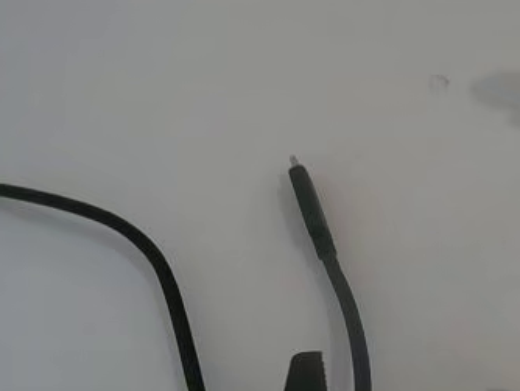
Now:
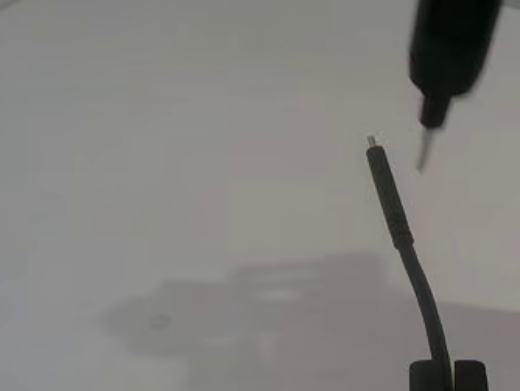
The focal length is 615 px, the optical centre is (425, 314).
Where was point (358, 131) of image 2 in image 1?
out of view
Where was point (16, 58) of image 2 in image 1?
out of view
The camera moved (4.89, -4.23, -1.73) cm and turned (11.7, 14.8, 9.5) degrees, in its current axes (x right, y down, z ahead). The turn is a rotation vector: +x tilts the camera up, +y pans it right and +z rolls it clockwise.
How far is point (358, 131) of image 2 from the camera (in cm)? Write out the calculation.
In image 1: out of view, so can't triangulate
Estimated depth ≈ 40.4 cm
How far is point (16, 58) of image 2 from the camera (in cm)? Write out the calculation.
In image 1: out of view, so can't triangulate
Estimated depth ≈ 42.6 cm
